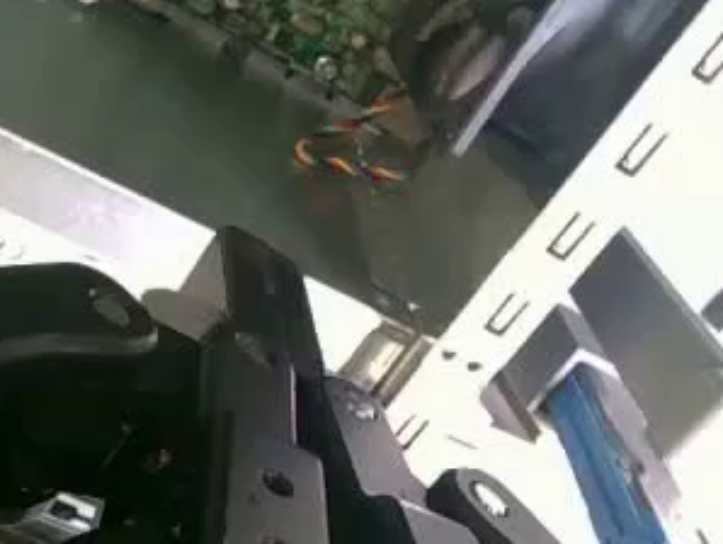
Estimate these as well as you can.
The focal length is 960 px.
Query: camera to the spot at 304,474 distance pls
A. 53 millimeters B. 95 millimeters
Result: B.
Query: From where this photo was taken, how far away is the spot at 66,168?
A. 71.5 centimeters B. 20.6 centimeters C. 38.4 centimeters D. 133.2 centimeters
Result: B.
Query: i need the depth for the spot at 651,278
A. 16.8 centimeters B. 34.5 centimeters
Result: B.
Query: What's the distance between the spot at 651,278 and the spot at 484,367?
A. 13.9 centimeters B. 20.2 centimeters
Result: A.
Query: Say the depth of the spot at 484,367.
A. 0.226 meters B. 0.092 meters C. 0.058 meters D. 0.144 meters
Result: A.
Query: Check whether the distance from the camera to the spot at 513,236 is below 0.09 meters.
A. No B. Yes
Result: A.
